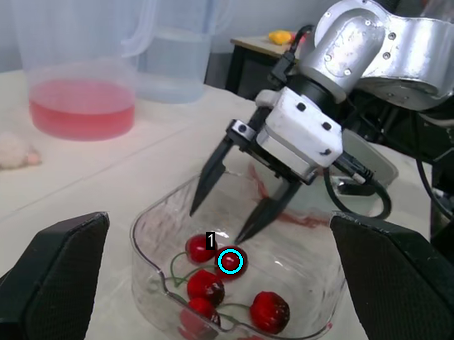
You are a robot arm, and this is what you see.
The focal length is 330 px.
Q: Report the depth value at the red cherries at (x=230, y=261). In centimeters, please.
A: 28.7 cm.
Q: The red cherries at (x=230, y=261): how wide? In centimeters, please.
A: 2.8 cm.
